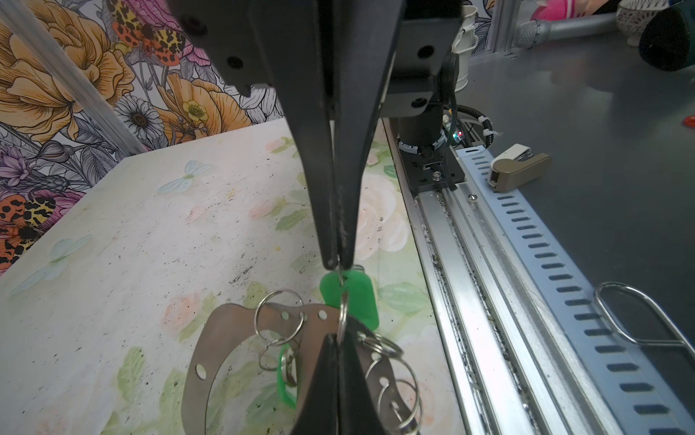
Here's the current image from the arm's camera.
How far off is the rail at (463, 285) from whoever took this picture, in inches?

I'd estimate 9.4 inches.

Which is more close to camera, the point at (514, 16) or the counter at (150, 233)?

It looks like the counter at (150, 233) is nearer.

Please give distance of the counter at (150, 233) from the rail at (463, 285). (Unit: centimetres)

That's roughly 48.1 centimetres.

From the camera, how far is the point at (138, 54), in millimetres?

It's roughly 600 millimetres from the lens.

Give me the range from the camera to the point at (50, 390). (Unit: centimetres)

Approximately 26.6 centimetres.

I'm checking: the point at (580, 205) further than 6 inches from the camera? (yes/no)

Yes

